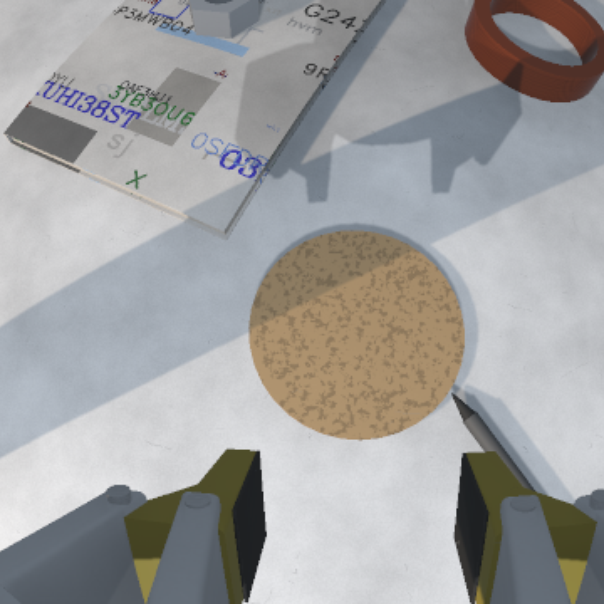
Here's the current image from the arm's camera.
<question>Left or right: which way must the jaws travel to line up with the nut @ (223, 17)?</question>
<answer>Left.</answer>
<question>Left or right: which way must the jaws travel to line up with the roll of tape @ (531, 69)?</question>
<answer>Right.</answer>
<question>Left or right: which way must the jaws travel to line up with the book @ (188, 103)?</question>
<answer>Left.</answer>
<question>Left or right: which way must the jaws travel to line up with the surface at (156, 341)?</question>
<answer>Left.</answer>
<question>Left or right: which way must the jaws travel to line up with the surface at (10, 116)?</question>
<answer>Left.</answer>
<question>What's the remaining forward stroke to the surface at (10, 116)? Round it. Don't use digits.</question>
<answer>Seventeen centimetres.</answer>
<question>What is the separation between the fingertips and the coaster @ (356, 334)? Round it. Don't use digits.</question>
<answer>Twelve centimetres.</answer>
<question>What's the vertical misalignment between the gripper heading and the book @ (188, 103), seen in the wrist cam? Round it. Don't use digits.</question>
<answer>Up twelve centimetres.</answer>
